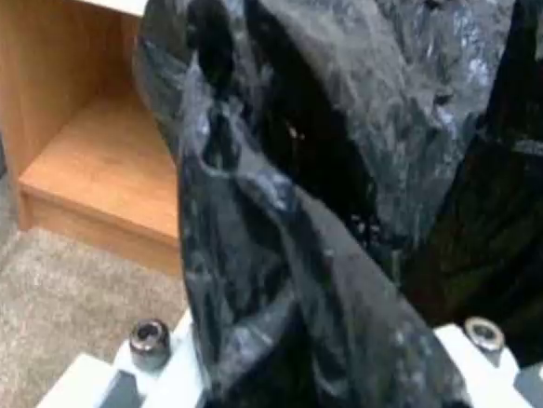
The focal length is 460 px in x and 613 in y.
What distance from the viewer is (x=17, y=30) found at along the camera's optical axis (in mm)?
515

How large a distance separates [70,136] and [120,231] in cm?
14.0

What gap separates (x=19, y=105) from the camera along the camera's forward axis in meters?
0.551

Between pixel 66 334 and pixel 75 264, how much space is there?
90 millimetres

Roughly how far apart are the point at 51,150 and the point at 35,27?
13.1cm

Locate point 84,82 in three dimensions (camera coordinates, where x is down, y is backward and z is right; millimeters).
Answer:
(-139, -671, -286)

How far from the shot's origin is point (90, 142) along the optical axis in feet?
2.098

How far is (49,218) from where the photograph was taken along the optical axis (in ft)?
2.015

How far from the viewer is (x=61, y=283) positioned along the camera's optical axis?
22.67 inches

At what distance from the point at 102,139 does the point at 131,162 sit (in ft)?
0.198

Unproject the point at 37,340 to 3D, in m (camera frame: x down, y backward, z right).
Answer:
(0.122, -0.520, -0.279)

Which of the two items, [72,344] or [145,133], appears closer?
[72,344]

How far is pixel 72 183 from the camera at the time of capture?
0.588m

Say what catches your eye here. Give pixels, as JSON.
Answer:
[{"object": "crinkly black bag", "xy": [390, 152]}]

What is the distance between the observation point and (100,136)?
651mm

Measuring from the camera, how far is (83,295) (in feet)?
1.867

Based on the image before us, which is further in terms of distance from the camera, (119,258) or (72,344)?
(119,258)
